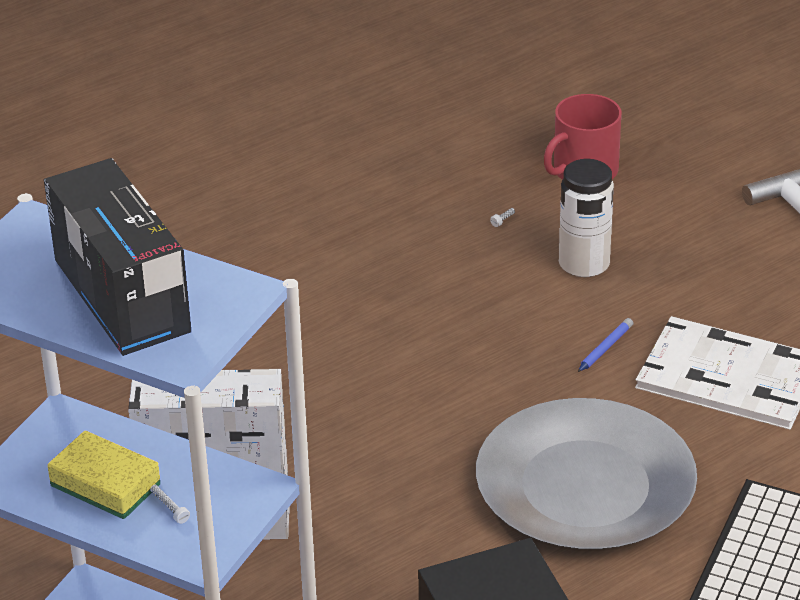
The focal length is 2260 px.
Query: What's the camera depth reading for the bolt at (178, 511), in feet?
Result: 6.9ft
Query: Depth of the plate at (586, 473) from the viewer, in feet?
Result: 8.3ft
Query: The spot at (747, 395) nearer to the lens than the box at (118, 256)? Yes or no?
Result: No
